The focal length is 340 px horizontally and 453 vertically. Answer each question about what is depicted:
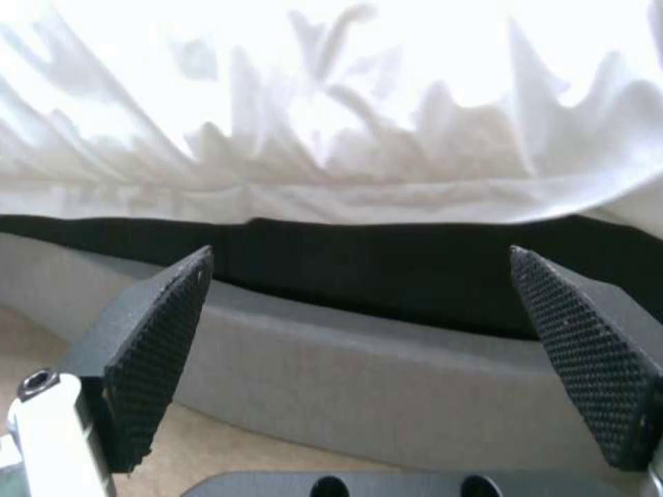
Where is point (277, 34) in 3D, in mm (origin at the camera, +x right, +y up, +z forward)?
(-44, 125, 270)

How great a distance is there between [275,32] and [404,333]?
261 mm

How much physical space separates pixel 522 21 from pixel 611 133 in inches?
3.52

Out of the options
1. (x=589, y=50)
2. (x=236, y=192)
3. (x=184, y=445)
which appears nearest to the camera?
(x=589, y=50)

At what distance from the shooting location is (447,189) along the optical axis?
0.939 feet

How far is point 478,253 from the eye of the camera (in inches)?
13.21

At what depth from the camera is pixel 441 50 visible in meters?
0.249

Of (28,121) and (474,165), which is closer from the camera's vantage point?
(474,165)

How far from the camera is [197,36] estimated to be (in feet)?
0.977

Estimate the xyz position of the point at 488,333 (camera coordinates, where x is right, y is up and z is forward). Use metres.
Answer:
(0.172, -0.074, 0.376)

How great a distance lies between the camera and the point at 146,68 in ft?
1.040

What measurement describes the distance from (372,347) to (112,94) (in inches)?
12.87

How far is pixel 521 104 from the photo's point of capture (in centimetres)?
24.9

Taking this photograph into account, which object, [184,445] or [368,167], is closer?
[368,167]

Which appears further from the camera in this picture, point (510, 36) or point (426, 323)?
point (426, 323)

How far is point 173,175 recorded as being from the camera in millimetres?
338

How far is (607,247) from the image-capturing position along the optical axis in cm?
29.8

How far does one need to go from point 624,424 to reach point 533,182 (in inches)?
8.72

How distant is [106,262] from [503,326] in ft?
1.775

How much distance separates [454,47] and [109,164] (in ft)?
1.130

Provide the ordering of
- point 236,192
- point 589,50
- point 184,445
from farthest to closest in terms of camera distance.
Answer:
point 184,445
point 236,192
point 589,50

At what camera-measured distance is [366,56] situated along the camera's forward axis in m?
0.259

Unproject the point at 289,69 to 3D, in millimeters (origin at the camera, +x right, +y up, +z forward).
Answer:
(-36, 105, 274)
